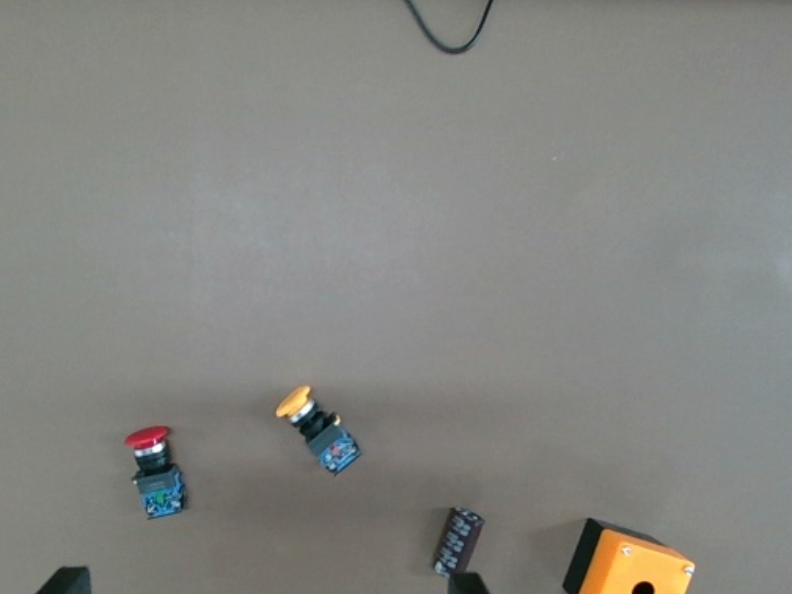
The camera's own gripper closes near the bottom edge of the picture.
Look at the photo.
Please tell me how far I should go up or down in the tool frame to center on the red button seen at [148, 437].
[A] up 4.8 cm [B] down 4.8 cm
B
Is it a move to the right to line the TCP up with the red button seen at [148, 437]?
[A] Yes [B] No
B
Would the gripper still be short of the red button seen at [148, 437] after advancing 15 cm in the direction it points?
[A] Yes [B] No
A
